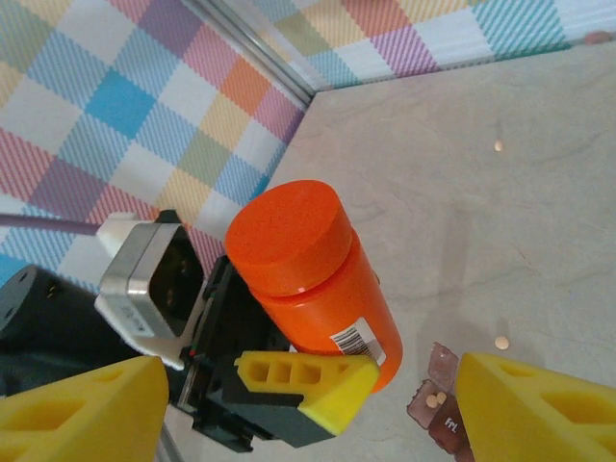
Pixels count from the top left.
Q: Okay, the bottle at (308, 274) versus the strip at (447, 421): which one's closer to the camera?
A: The bottle
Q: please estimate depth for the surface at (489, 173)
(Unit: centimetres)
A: Around 43.2 cm
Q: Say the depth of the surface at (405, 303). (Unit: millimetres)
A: Around 434 mm
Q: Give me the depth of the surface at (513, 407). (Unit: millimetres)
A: Around 70 mm
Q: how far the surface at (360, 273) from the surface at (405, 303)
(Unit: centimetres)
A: Around 30.3 cm
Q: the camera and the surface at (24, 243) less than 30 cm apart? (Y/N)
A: N
